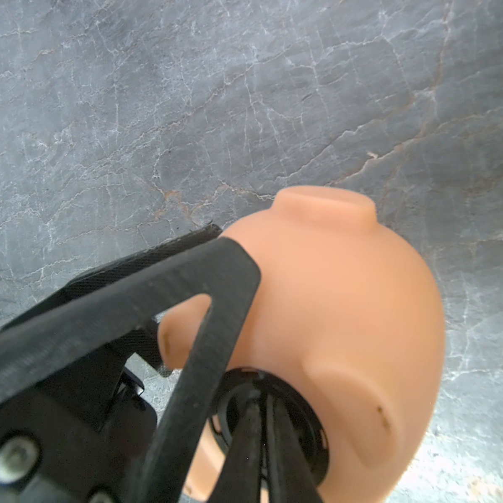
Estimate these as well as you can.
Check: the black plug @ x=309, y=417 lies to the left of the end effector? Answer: No
